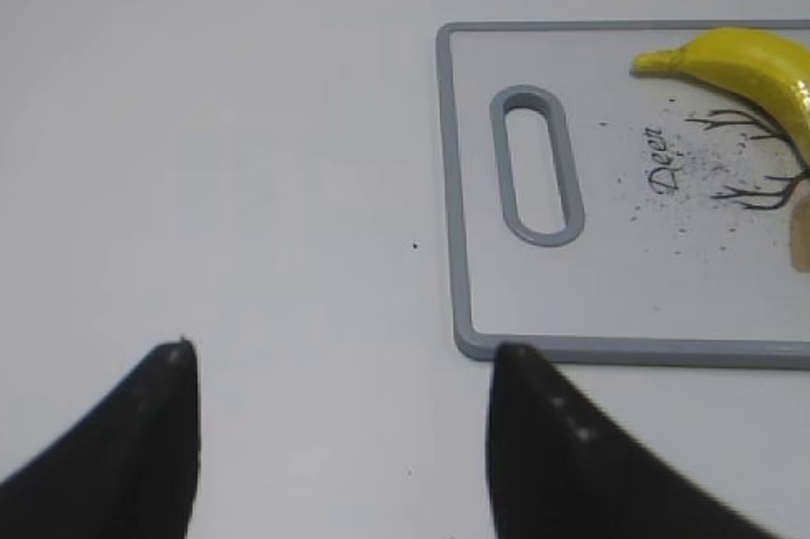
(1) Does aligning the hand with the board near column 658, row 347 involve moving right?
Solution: yes
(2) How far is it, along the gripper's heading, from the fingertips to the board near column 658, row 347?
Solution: around 21.5 centimeters
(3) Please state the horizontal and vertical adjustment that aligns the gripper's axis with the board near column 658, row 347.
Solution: 14.2 centimeters right, 12.1 centimeters down
